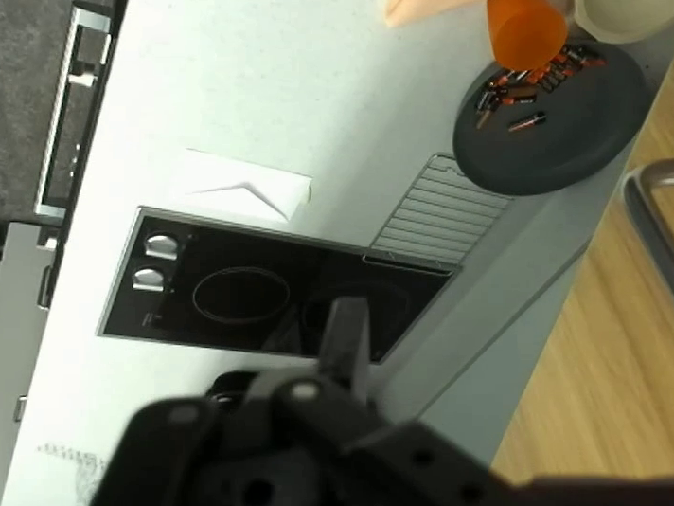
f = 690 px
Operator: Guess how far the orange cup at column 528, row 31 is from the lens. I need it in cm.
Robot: 70.6 centimetres
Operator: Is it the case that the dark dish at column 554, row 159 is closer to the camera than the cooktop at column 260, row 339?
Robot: yes
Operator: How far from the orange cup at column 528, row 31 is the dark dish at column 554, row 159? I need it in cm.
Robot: 27.5 centimetres
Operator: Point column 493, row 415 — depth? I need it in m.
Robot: 1.102 metres
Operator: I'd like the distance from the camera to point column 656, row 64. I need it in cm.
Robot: 84.8 centimetres
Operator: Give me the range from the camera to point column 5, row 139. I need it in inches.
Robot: 77.6 inches
